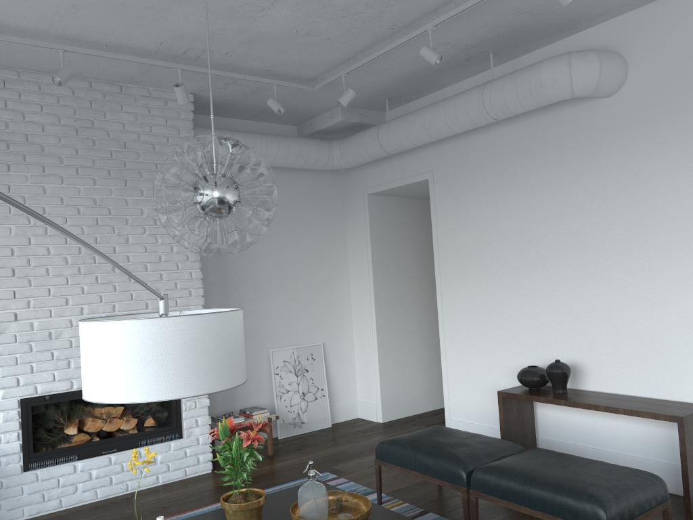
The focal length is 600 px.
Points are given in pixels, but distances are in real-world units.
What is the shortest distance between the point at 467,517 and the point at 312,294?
340 centimetres

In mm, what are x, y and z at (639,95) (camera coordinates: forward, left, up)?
(4035, -1972, 1103)

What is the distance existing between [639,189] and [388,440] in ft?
7.83

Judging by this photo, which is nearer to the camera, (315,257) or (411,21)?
(411,21)

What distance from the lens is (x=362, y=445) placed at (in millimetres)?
5540

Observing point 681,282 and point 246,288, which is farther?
point 246,288

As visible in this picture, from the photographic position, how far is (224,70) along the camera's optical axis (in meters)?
4.67

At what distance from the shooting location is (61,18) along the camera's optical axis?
3.64 m

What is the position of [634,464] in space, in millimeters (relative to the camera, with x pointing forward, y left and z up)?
(4128, -1981, -1403)

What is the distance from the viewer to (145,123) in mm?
4906

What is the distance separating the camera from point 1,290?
423 centimetres

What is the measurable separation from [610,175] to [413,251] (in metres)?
2.85

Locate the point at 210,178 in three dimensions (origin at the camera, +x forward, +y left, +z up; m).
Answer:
(2.50, 0.57, 0.34)

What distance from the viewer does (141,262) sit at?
480cm

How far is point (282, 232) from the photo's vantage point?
20.6 feet

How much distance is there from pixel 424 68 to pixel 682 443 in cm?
328

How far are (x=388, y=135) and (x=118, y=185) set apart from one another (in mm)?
2363

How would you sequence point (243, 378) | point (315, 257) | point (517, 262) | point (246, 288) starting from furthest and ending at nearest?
point (315, 257), point (246, 288), point (517, 262), point (243, 378)

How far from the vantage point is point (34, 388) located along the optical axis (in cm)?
429

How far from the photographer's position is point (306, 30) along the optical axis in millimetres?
4047

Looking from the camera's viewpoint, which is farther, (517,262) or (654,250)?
(517,262)

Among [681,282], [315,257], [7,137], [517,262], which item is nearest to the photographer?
[681,282]

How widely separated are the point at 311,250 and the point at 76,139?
2.67 meters
